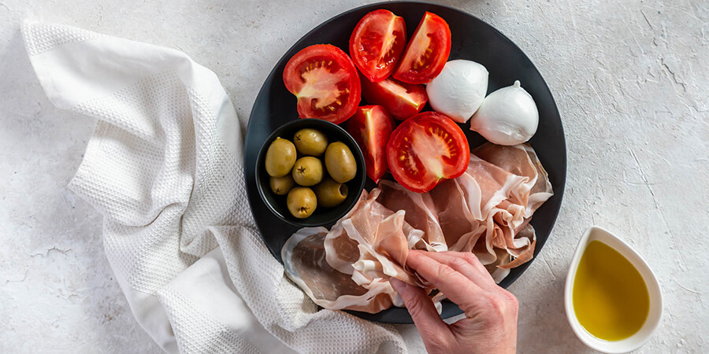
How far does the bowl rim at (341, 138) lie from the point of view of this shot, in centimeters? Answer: 48.7 cm.
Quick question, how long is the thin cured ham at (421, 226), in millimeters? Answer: 234 mm.
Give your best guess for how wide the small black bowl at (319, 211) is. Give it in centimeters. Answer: 8.8 cm.
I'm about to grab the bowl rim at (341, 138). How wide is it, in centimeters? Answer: 8.7 cm.
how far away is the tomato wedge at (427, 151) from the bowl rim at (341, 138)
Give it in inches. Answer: 2.9 in.
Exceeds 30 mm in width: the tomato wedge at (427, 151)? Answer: Yes.
